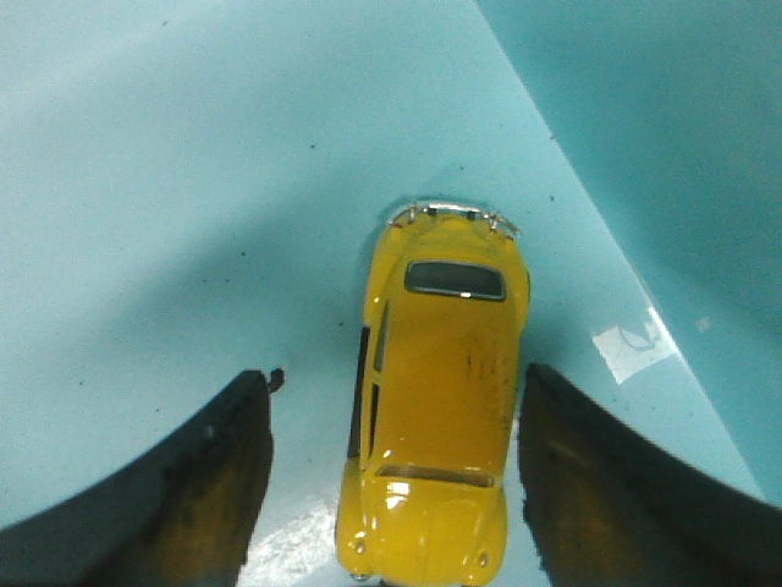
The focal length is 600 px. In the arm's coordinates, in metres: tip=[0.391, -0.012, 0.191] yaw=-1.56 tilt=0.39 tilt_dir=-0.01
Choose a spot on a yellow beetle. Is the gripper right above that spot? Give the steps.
Yellow beetle: pixel (422, 519)
Going straight down, the gripper lands at: (384, 405)
Error right in the image ≈ 0.011 m
Error up in the image ≈ -0.029 m
Image right, in the arm's axes = (cos(yaw), sin(yaw)) = (cos(-1.56), sin(-1.56)) = (0.011, -1.000)
Image up, in the arm's axes = (-sin(yaw), cos(yaw)) = (1.000, 0.011)
Move = error right * image right + error up * image up = 0.011 * (0.011, -1.000) + (-0.029) * (1.000, 0.011) = (-0.029, -0.011) m
Goal = tip + move = (0.391, -0.012) + (-0.029, -0.011) = (0.362, -0.023) m
Distance to move = sqrt((-0.029)^2 + (-0.011)^2) = 0.031 m
Lined up (within 0.02 m)? 0.031 >= 0.02, so no
